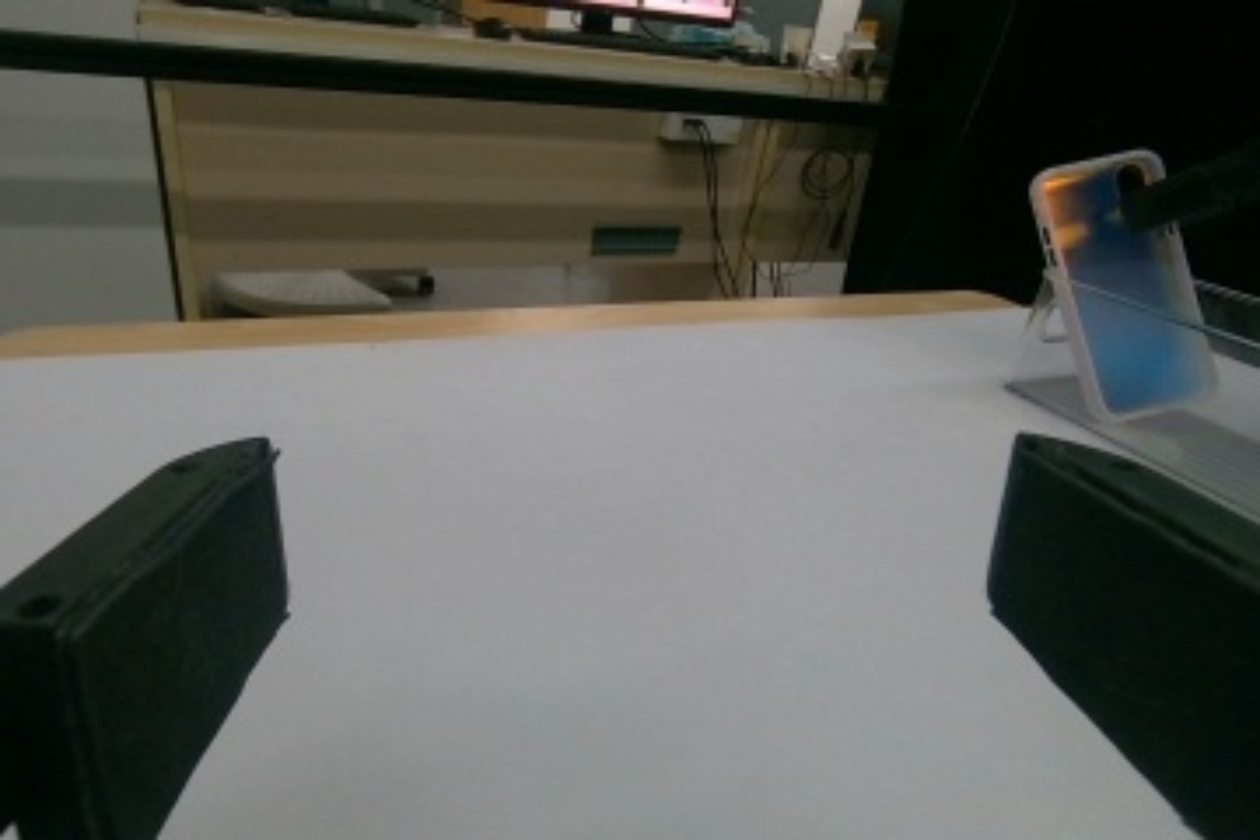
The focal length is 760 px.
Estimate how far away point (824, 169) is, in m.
1.681
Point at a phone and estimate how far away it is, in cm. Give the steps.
Position in the image: (1118, 271)
Endpoints: (1089, 158), (1155, 412)
Span in pixels = √((1155 − 1089)² + (412 − 158)²) = 262 px
True span ≈ 14.7 cm
Distance = focal length × true span / span in pixels = 760 × 14.7 / 262 = 42.6 cm
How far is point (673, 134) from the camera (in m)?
1.523
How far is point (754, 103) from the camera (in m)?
1.232
